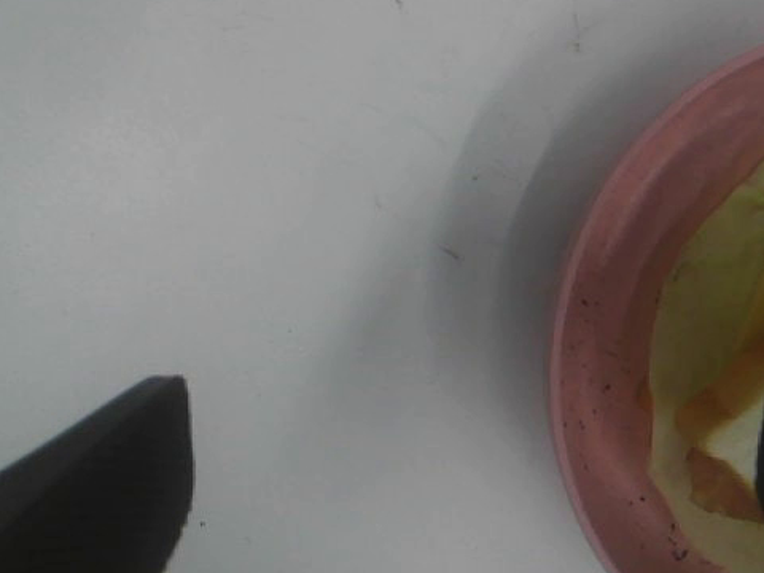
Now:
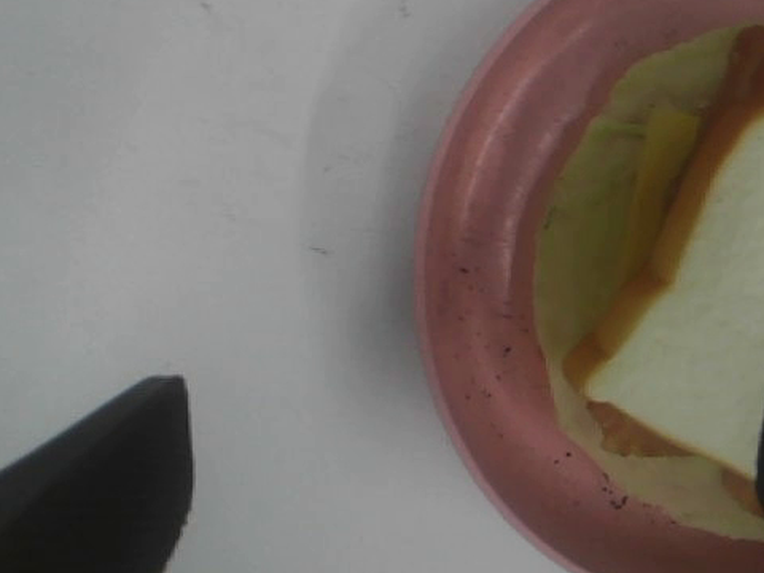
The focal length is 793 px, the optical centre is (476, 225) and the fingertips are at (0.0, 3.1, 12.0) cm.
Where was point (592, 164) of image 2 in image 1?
[730, 230]
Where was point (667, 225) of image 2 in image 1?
out of view
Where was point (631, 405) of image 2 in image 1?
[745, 467]
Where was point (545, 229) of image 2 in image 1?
[673, 281]
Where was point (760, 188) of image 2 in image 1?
out of view
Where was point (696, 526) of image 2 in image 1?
out of view
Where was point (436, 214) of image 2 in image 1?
[586, 248]
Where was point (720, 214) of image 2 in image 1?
out of view
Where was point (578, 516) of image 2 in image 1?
[644, 559]
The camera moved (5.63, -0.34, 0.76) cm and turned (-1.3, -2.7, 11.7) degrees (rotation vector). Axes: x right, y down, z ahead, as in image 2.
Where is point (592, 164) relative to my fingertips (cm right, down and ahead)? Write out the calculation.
In image 1: (730, 230)
Lens distortion: small
Corrected for the turn = (730, 230) rotated by (1.3, 2.7, -11.7) degrees = (766, 156)
Parallax in x = 766 - 592 = 174 px
Pixels from centre = 766 - 476 = 290 px
Depth = (focal length × move right - pixels from centre × move ahead) / parallax = (793 × 5.63 - 290 × 0.76) / 174 = (4464.59 - 220.4) / 174 = 4244.19 / 174 = 24.4 cm
Right of the camera = (x - centre x) × depth / focal length = (592 - 476) × 24.4 / 793 = 3.6 cm
Down from the camera = (y - centre y) × depth / focal length = (164 - 225) × 24.4 / 793 = -1.9 cm
From the fingertips = (right, down, depth) - fingertips = (3.6, -1.9, 24.4) - (0.0, 3.1, 12.0) = (3.6, -5.0, 12.4) cm
Would the fingertips close on that exact spot? no
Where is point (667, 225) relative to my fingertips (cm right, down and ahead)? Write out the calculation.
In image 1: out of view, so can't triangulate
Depth ≈ 22.6 cm
Right of the camera = (x - centre x) × depth / focal length = (667 - 476) × 22.6 / 793 = 5.4 cm
Down from the camera = (y - centre y) × depth / focal length = (225 - 225) × 22.6 / 793 = 0.0 cm
From the fingertips = (right, down, depth) - fingertips = (5.4, 0.0, 22.6) - (0.0, 3.1, 12.0) = (5.4, -3.1, 10.6) cm
Would the fingertips close on that exact spot? no
